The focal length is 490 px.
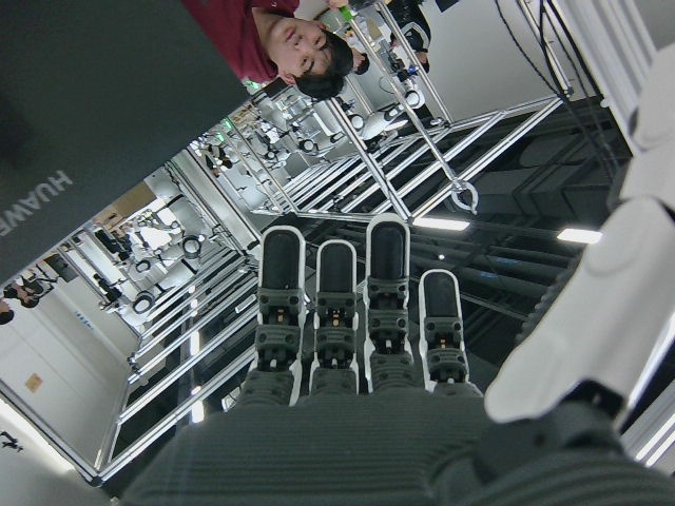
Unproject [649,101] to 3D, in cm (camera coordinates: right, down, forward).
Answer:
(7.5, -3.7, 11.7)

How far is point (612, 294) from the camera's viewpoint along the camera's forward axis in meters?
0.093

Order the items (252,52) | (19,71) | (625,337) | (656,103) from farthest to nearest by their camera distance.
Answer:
(252,52), (19,71), (656,103), (625,337)

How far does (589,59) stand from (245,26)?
3.546 ft

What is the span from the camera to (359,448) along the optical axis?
0.104 m

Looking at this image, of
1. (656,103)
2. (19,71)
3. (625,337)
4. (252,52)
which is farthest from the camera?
(252,52)

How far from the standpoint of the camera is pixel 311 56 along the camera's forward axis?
139.2 cm

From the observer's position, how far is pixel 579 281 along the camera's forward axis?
0.099 m

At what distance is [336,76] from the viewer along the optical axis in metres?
1.437

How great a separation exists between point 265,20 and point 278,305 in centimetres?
138.1

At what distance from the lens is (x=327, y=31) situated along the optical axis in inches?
55.93

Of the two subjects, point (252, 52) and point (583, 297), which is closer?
point (583, 297)

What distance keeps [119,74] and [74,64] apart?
0.045 metres

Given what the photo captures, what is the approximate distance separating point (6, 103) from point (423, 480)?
577 mm

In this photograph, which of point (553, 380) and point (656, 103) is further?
point (656, 103)

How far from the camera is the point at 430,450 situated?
10.3 cm

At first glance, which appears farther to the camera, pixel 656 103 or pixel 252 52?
pixel 252 52

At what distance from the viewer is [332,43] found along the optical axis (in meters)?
1.411

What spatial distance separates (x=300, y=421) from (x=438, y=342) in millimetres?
115

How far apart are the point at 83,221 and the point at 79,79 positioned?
15.0cm

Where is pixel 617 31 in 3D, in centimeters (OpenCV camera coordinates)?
(28.7, -23.2, 50.1)

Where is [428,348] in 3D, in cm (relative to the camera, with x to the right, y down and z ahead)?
(4.0, 4.1, 22.0)

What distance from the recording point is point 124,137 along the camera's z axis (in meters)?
0.527
